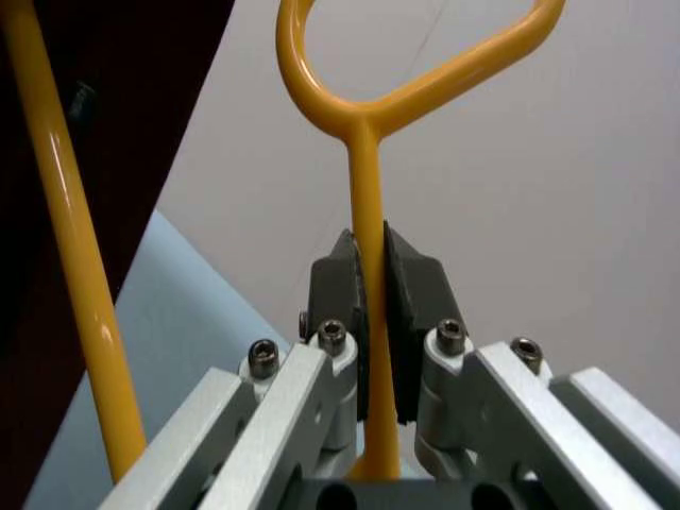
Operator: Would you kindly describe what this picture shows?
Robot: A gripper with silver arms and black fingertips holds a glossy yellow-orange rod that branches into a loop at the top, with another similarly coloured rod on the left and a pale surface behind.
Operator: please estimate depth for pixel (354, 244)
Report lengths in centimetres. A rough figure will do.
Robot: 12
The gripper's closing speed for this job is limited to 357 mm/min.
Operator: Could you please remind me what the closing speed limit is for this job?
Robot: The closing speed limit is 357 mm/min.
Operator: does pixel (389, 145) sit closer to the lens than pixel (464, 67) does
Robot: No.
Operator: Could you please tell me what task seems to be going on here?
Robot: Gripping a bent rod
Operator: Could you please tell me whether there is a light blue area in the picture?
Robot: Yes, there is a light blue area towards the lower left.
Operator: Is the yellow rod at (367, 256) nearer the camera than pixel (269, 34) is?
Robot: Yes.
